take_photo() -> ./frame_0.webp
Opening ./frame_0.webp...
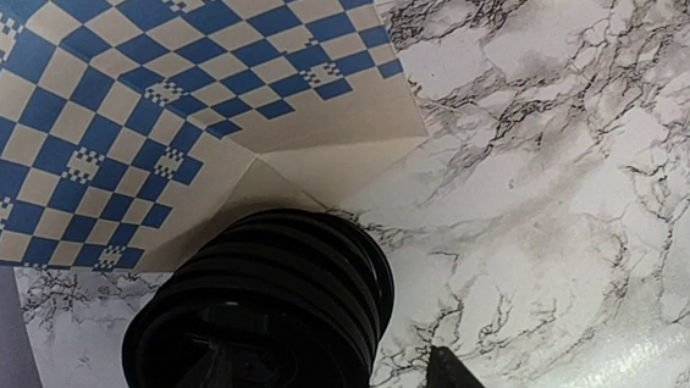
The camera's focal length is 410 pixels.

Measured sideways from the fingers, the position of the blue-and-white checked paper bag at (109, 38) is 57 millimetres to the left.
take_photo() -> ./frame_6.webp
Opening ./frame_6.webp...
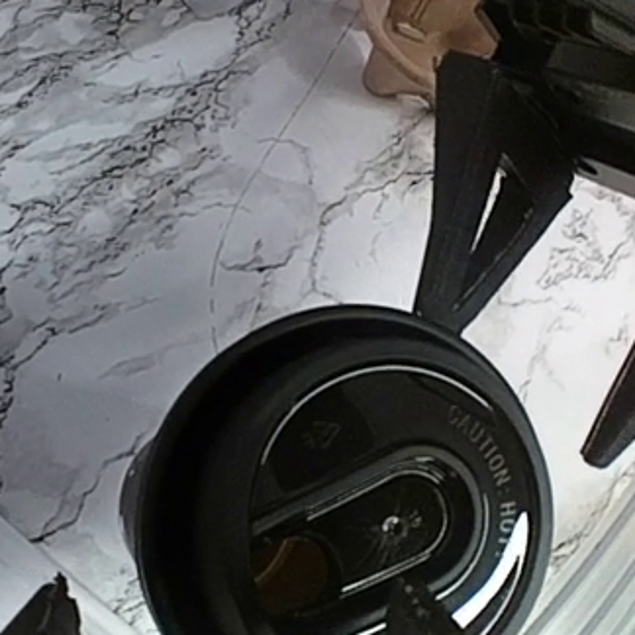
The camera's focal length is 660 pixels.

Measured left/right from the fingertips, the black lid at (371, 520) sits 25 millimetres to the right.
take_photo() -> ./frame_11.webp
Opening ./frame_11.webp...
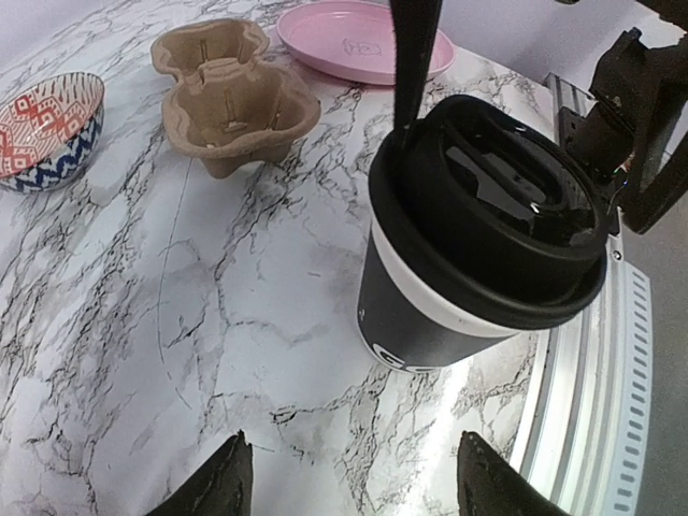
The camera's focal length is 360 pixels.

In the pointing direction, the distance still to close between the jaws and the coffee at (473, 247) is 22 millimetres.
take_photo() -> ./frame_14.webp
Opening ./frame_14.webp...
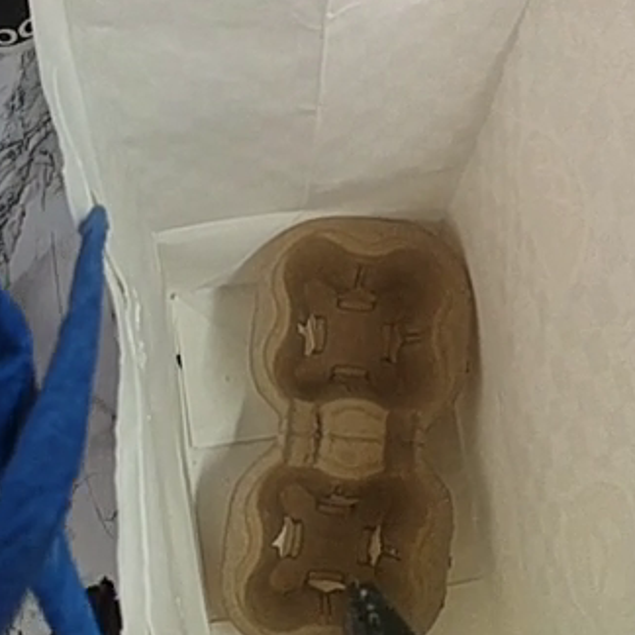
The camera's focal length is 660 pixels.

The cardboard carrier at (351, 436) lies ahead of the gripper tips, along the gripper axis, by 156 millimetres.
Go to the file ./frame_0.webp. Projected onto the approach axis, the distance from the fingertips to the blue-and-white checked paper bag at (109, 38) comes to 37 millimetres.
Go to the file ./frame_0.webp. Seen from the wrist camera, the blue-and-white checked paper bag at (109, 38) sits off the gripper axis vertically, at 75 millimetres up.
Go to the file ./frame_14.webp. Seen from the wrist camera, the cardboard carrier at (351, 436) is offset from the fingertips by 52 millimetres to the right.
